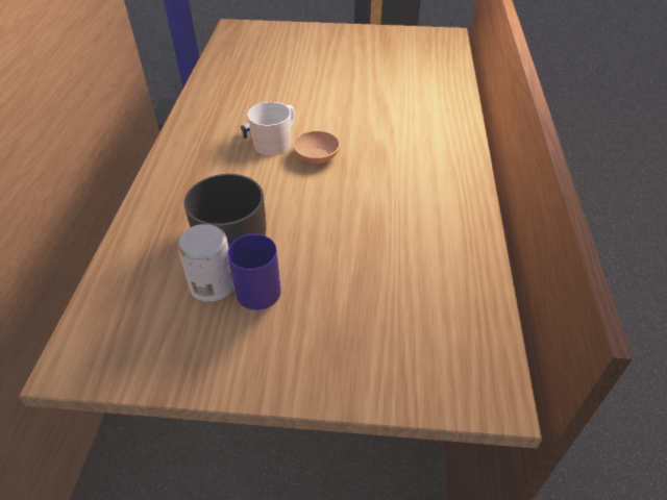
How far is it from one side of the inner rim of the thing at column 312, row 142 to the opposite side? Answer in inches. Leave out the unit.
3.6

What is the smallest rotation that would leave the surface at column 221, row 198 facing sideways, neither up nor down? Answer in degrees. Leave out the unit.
3

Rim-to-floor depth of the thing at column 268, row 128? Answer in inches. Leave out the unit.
2.9

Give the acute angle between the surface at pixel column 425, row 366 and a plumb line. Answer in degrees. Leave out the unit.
90

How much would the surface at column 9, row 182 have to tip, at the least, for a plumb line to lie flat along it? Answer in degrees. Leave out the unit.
0

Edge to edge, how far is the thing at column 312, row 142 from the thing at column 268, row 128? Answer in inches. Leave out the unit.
0.6

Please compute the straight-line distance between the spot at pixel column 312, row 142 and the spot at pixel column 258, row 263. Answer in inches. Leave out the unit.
14.7

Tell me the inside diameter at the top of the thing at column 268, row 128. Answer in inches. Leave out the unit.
3.3

